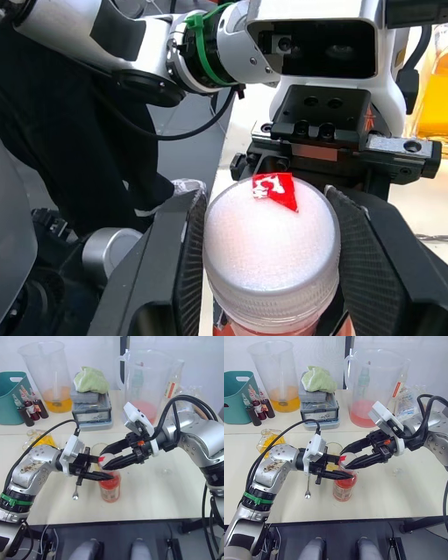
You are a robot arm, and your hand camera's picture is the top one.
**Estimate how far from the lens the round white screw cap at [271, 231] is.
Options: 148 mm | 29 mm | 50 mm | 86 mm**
86 mm

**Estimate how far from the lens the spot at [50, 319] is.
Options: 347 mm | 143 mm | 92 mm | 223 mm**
347 mm

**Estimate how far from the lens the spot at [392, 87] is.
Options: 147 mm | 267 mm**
147 mm

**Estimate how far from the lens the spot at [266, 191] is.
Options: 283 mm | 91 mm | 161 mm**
91 mm

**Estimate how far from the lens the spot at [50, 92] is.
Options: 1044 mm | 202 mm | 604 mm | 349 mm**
604 mm

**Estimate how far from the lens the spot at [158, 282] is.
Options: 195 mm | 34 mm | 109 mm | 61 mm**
61 mm

